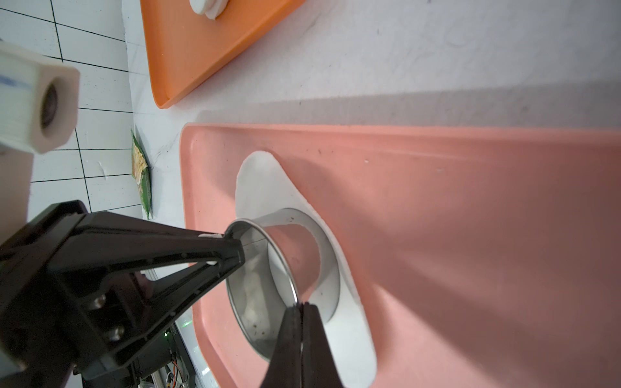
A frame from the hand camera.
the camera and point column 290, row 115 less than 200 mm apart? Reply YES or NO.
YES
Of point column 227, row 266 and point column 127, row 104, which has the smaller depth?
Point column 227, row 266
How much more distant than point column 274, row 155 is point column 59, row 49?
Around 283 mm
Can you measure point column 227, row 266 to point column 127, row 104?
Around 575 mm
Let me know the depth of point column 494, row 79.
Around 68 mm
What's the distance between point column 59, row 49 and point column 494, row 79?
Around 681 mm
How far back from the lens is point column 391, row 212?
Around 96 mm
